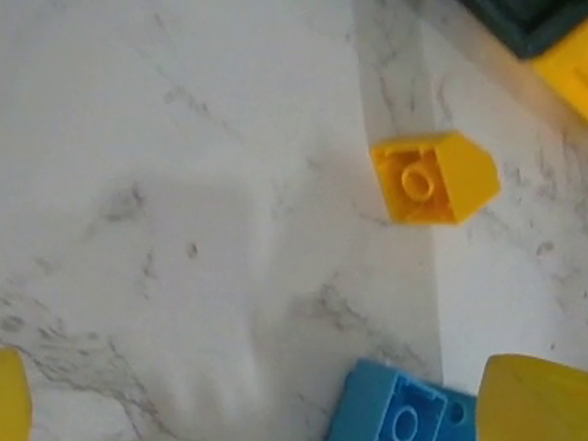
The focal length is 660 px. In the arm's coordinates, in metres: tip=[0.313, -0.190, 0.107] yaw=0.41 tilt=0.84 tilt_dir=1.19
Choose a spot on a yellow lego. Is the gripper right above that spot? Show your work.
Yellow lego: pixel (431, 180)
Where the gripper would land: (25, 302)
Error right in the image ≈ 0.136 m
Error up in the image ≈ 0.036 m
Image right, in the arm's axes = (cos(yaw), sin(yaw)) = (cos(0.41), sin(0.41)) = (0.917, 0.399)
Image up, in the arm's axes = (-sin(yaw), cos(yaw)) = (-0.399, 0.917)
Move = error right × image right + error up × image up = 0.136 × (0.917, 0.399) + 0.036 × (-0.399, 0.917) = (0.110, 0.087) m
New position = tip + move = (0.313, -0.190) + (0.110, 0.087) = (0.423, -0.103) m
Distance to move = √(0.110² + 0.087²) = 0.140 m
Lined up (within 0.02 m)? 0.140 ≥ 0.02, so no
